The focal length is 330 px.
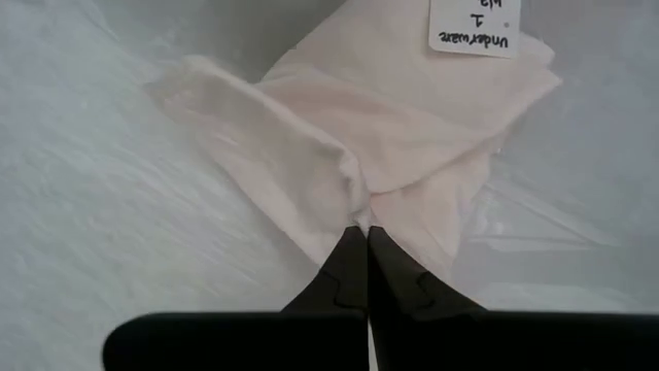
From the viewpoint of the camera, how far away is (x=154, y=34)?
197 millimetres

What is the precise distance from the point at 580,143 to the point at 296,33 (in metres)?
0.180

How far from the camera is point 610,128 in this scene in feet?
0.643

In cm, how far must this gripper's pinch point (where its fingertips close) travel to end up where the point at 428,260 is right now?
7.8

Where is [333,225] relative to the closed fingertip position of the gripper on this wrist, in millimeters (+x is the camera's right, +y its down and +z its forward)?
(-9, 0, 54)

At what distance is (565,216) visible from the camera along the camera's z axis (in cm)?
18.7

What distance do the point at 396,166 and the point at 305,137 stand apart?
49 mm

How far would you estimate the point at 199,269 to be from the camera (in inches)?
7.22

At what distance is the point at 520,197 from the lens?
0.189 meters

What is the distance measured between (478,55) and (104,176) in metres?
0.222

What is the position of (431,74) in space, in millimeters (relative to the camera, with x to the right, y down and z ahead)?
(56, -62, 183)

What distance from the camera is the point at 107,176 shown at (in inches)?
7.38

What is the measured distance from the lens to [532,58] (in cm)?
19.0

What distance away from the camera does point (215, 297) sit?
182 mm

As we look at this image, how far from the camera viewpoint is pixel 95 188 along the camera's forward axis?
7.34 inches

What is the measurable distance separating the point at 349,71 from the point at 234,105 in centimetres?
6.5

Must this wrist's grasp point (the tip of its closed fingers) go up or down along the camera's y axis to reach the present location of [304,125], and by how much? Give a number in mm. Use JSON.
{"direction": "up", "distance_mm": 49}

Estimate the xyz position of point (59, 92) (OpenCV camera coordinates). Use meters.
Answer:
(-0.157, -0.055, 0.191)

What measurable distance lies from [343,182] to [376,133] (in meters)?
0.035

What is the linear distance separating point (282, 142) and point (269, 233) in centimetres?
5.2

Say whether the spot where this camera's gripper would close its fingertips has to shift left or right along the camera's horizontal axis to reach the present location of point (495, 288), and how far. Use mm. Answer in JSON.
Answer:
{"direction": "right", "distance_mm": 80}

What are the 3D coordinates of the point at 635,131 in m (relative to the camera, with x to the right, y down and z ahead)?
(0.182, -0.033, 0.196)
